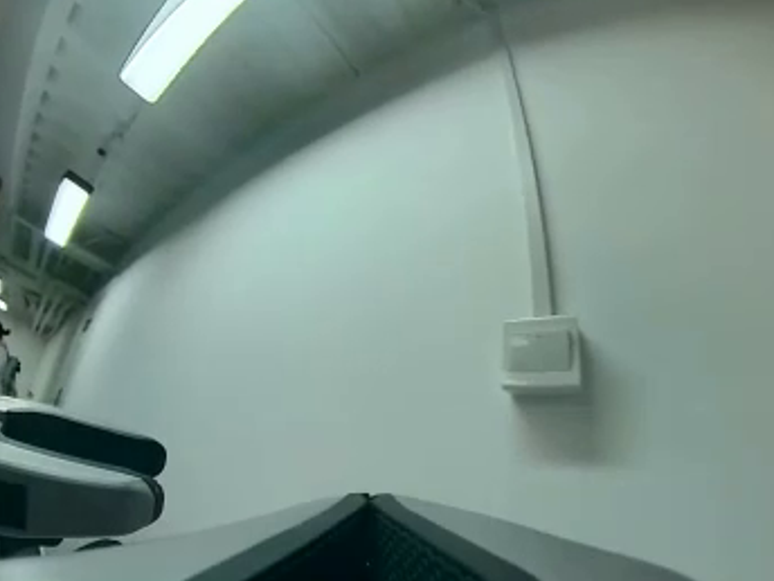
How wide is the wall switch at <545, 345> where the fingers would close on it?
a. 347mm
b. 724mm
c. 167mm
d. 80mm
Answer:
d
